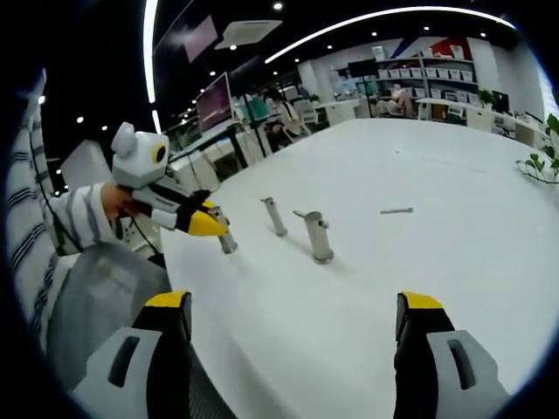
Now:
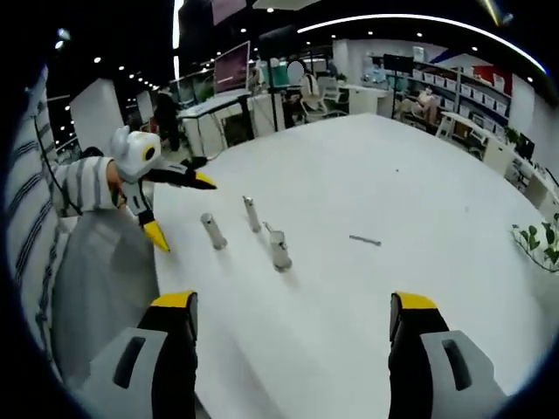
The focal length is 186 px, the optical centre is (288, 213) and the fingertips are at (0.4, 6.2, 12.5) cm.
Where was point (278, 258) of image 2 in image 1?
[318, 249]
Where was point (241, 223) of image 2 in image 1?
[263, 232]
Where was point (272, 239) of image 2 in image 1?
[309, 222]
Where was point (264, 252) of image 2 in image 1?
[297, 251]
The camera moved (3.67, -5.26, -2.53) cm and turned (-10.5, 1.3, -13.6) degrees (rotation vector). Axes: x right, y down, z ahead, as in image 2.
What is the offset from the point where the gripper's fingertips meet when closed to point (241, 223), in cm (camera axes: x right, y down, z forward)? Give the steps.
In image 1: (263, 232)
Lens distortion: small
Without the rotation = (263, 232) rotated by (10.5, -1.3, 13.6) degrees = (259, 191)
Parallax in y = 191 - 223 = -32 px
Pixels from centre = 191 - 213 = -22 px
Depth = (focal length × move down - pixels from centre × move ahead) / parallax = (186 × (-5.26) - (-22) × (-2.53)) / (-32) = (-978.36 - 55.66) / (-32) = -1034.02 / (-32) = 32.3 cm
Right of the camera ≈ -8.4 cm
Down from the camera ≈ 1.7 cm
From the fingertips = (right, down, depth) - fingertips = (-8.4, 1.7, 32.3) - (0.4, 6.2, 12.5) = (-8.8, -4.5, 19.8) cm
Between the fingers? no
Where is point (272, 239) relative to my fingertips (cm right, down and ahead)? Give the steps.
In image 1: (309, 222)
Lens distortion: small
Without the rotation = (309, 222) rotated by (10.5, -1.3, 13.6) degrees = (306, 192)
Parallax in y = 192 - 239 = -47 px
Pixels from centre = 192 - 213 = -21 px
Depth = (focal length × move down - pixels from centre × move ahead) / parallax = (186 × (-5.26) - (-21) × (-2.53)) / (-47) = (-978.36 - 53.13) / (-47) = -1031.49 / (-47) = 21.9 cm
Right of the camera = (x - centre x) × depth / focal length = (272 - 288) × 21.9 / 186 = -1.9 cm
Down from the camera = (y - centre y) × depth / focal length = (239 - 213) × 21.9 / 186 = 3.1 cm
From the fingertips = (right, down, depth) - fingertips = (-1.9, 3.1, 21.9) - (0.4, 6.2, 12.5) = (-2.3, -3.1, 9.4) cm
Between the fingers? no
